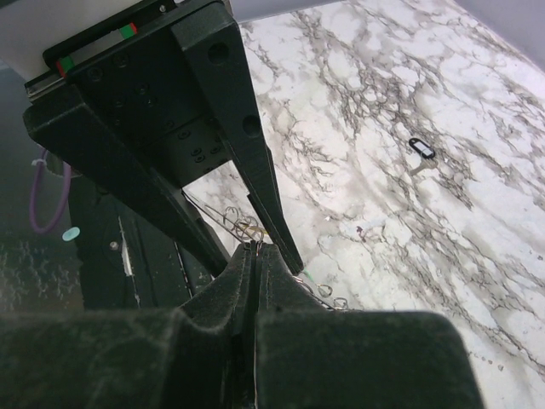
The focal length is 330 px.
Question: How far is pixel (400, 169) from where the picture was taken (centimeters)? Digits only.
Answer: 51.4

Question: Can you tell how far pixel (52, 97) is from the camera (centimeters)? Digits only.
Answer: 10.9

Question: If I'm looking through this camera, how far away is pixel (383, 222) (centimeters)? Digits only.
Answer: 46.8

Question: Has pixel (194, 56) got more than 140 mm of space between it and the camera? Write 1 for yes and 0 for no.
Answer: 0

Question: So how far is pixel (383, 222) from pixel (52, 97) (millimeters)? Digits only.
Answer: 428

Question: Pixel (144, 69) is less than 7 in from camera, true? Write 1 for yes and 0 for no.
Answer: 1

